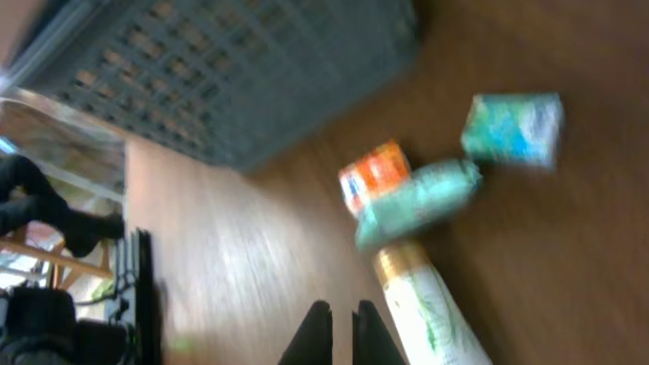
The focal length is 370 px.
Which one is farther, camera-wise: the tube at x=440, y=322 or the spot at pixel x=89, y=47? The spot at pixel x=89, y=47.
